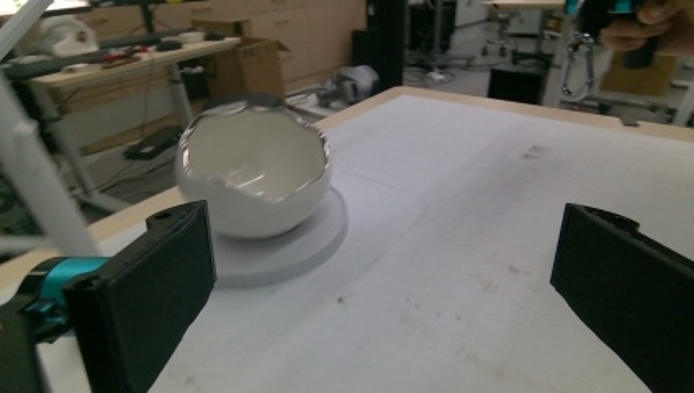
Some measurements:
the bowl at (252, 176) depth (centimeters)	36.1
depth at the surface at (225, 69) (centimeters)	211.8
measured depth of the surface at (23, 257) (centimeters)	37.4
